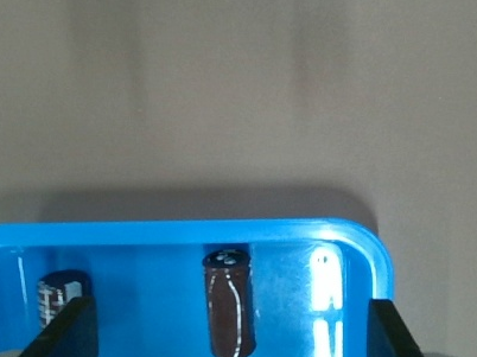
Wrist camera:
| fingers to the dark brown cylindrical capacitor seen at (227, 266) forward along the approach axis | 106 millimeters |
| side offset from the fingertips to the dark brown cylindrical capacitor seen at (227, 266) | Left by 10 millimeters |
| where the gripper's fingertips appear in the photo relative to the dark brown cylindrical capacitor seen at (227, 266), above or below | Below |
